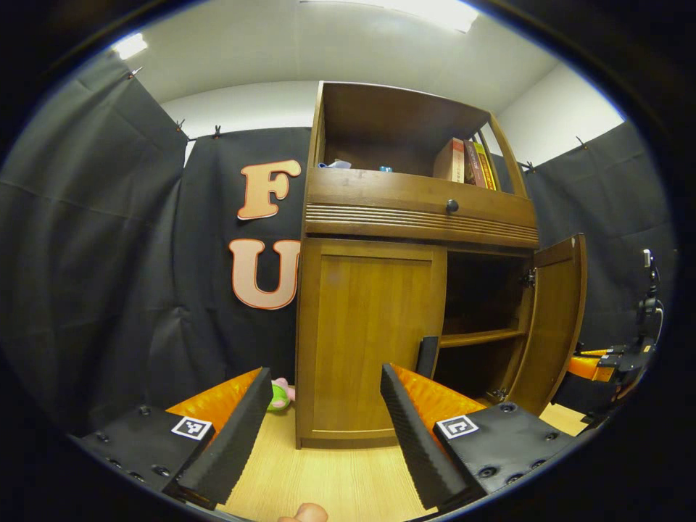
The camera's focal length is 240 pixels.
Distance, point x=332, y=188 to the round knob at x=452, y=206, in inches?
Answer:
9.4
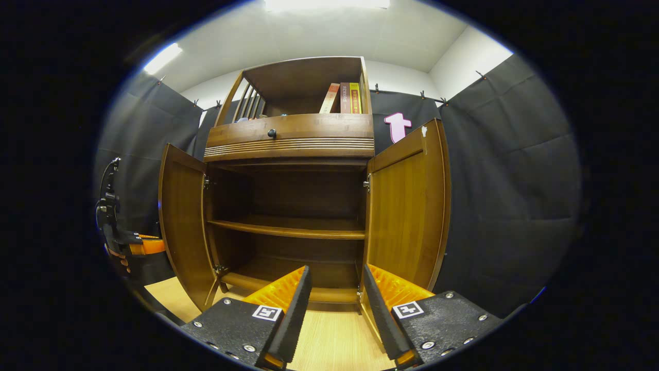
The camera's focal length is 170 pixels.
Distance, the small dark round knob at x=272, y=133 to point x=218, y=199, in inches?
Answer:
15.0
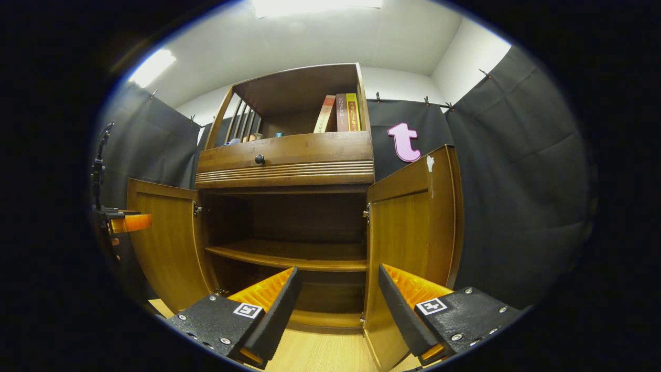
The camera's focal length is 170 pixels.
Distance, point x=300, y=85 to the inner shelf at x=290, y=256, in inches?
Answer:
32.6
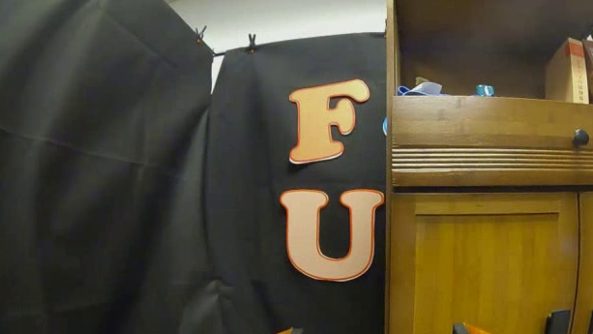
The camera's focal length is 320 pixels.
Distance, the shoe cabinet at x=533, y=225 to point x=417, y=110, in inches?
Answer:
10.0
